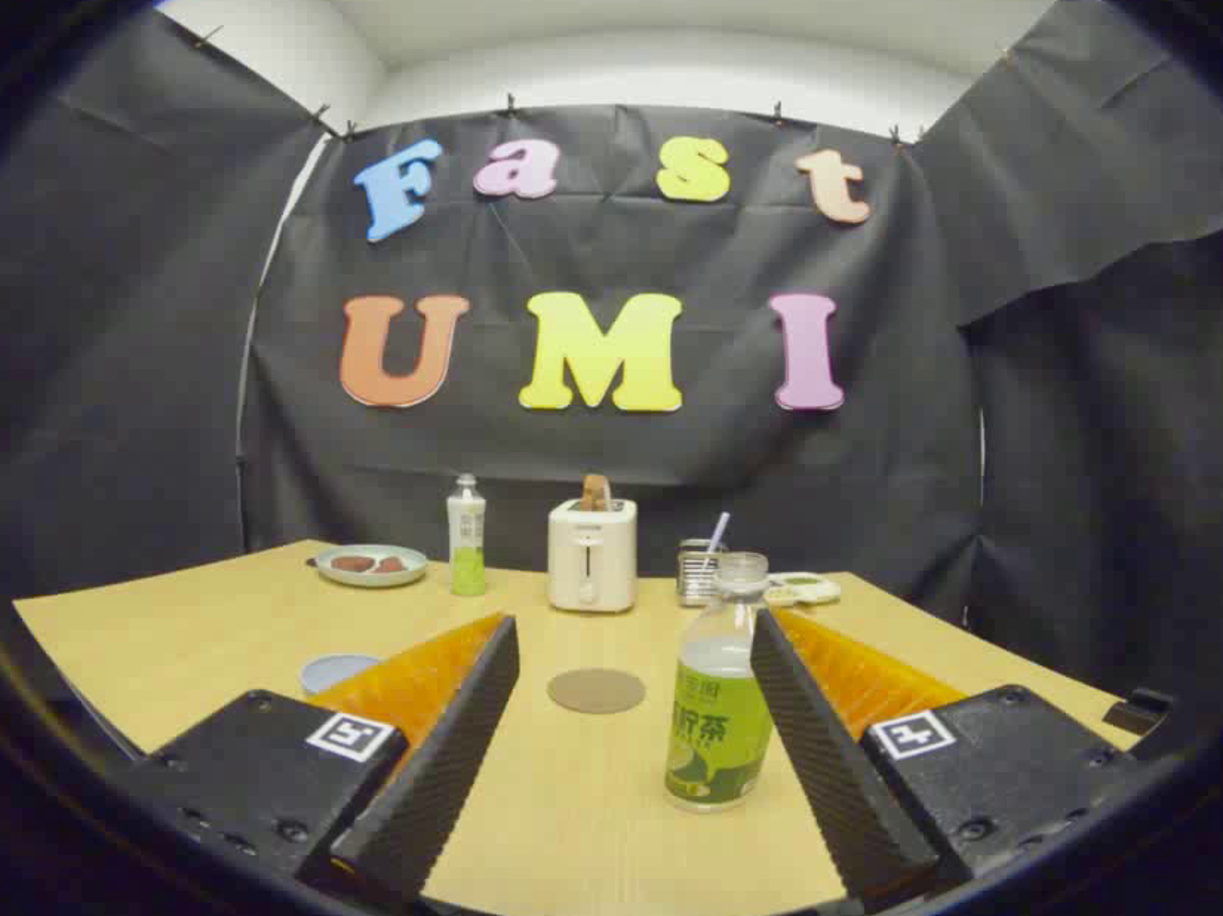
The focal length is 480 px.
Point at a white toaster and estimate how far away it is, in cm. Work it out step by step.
Location: (592, 559)
Endpoints: (547, 555), (636, 555)
Size in pixels = 636 - 547 = 89 px
Physical size ≈ 12.7 cm
Distance = focal length * physical size / size in pixels = 480 * 12.7 / 89 = 68.5 cm
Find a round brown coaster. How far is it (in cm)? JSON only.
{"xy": [596, 689], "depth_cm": 38.9}
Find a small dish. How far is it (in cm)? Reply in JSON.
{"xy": [804, 587], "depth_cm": 69.3}
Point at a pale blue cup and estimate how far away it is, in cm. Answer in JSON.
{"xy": [337, 669], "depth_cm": 24.0}
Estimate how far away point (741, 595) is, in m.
0.217
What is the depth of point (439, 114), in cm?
107.8
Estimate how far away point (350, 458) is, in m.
0.941
